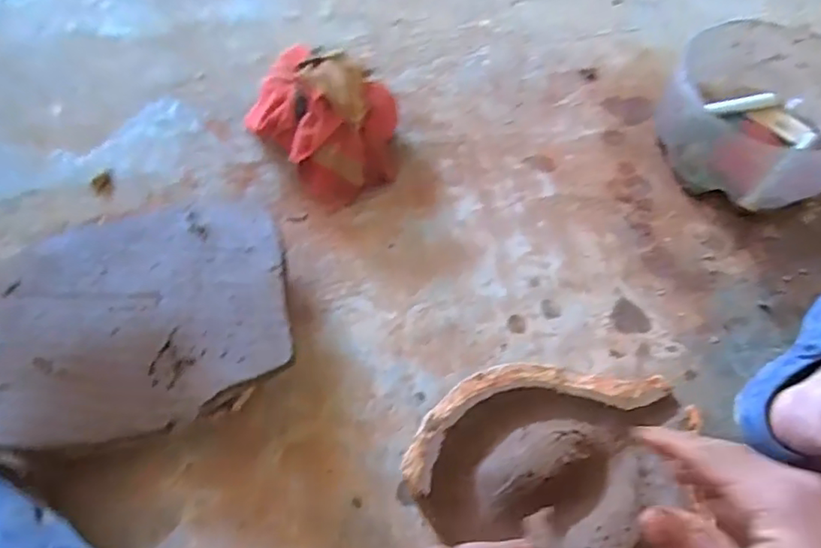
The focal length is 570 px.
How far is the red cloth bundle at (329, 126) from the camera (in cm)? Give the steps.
Edge pixels: (277, 58), (392, 180)
True size: about 21.1 cm
Size in the image = sqrt((392 - 277)^2 + (180 - 58)^2) = 168 px
Distance from the camera = focal length * true size / size in the image = 570 * 21.1 / 168 = 71.6 cm
